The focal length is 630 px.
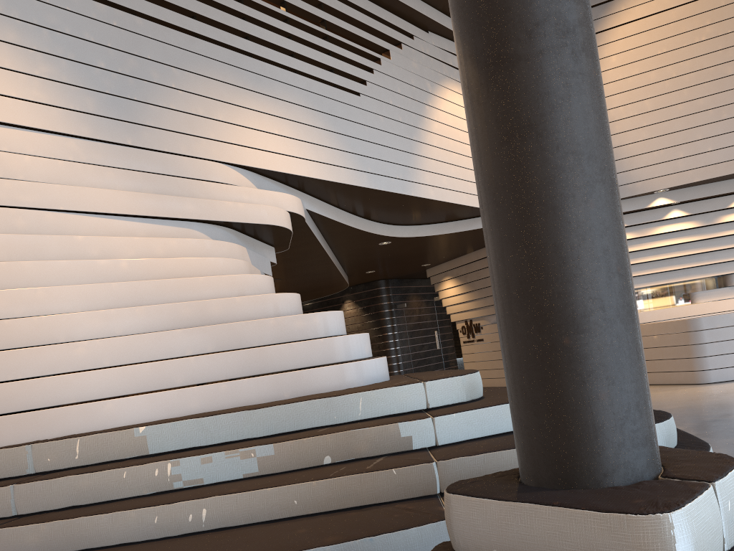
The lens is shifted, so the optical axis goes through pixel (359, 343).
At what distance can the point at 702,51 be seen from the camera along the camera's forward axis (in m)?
8.32

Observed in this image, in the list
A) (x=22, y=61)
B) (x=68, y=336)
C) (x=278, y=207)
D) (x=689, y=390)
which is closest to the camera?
(x=68, y=336)

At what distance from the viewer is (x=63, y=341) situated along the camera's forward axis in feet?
12.3

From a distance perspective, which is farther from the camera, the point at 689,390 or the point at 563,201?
the point at 689,390

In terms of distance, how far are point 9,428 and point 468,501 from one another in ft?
9.29

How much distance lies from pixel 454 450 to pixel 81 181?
3.10 m

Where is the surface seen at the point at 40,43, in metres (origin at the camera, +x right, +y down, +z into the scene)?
(-2.13, -2.00, 4.21)

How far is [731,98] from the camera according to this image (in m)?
8.21

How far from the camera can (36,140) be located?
413 cm

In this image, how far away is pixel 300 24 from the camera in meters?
6.43

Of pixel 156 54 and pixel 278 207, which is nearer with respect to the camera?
pixel 156 54

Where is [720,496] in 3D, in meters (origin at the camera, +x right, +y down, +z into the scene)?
(0.86, 0.36, 1.50)

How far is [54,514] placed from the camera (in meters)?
3.18

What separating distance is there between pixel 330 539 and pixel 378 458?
766 mm

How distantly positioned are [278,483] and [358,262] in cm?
851

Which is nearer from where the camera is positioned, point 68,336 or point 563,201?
point 563,201

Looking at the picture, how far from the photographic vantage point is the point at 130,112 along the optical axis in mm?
4685

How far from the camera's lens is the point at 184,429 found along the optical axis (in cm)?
348

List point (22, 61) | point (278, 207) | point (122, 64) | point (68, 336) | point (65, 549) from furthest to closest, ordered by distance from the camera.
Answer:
point (278, 207) → point (122, 64) → point (22, 61) → point (68, 336) → point (65, 549)

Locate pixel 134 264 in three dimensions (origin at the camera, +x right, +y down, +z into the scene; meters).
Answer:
(-1.52, -0.53, 4.25)

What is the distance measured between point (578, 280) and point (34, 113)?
3913 millimetres

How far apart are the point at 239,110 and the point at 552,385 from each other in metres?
4.73

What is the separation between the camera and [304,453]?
3363 millimetres
